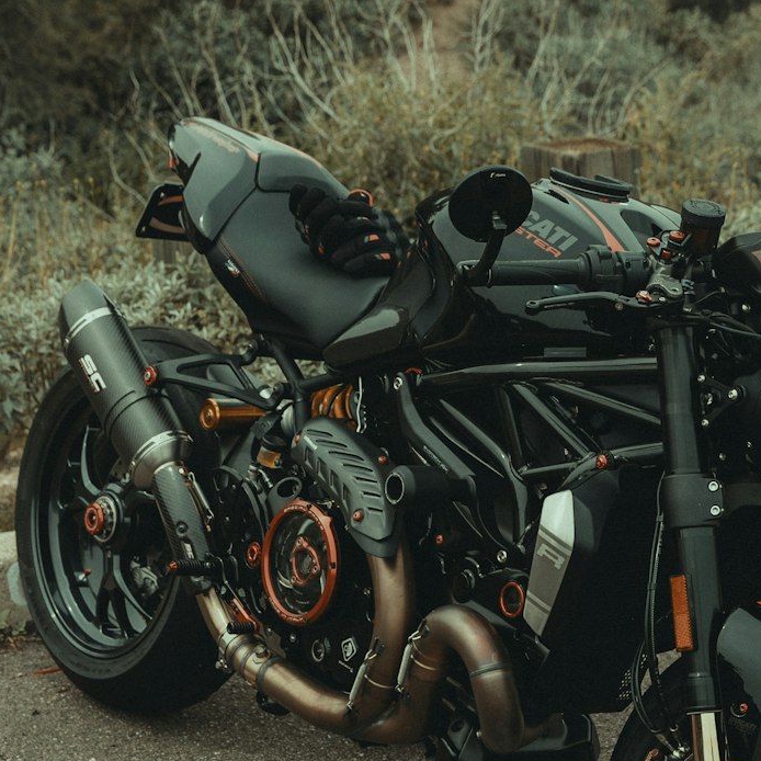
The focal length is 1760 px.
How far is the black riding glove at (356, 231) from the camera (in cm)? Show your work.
Opposite edges: (297, 229), (403, 229)
Physical size ≈ 23.1 cm
Size in pixels = 403 − 297 = 106 px
Depth = focal length × physical size / size in pixels = 1760 × 23.1 / 106 = 383.5 cm
